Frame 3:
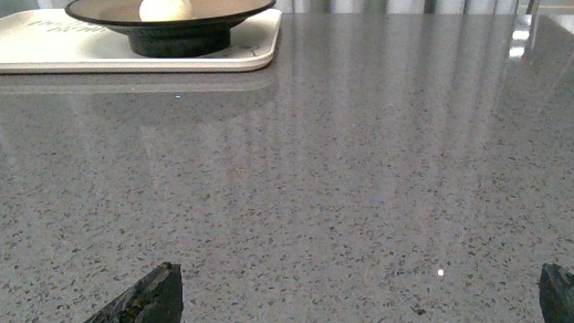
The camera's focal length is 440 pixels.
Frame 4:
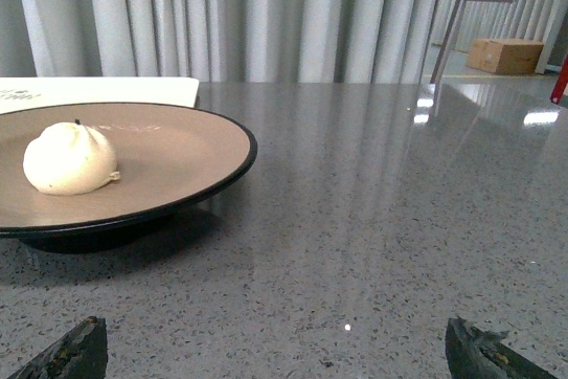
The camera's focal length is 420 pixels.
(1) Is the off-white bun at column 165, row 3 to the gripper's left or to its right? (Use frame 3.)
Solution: Going by the photo, left.
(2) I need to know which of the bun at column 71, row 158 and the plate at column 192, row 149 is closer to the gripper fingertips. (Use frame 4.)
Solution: The answer is the bun.
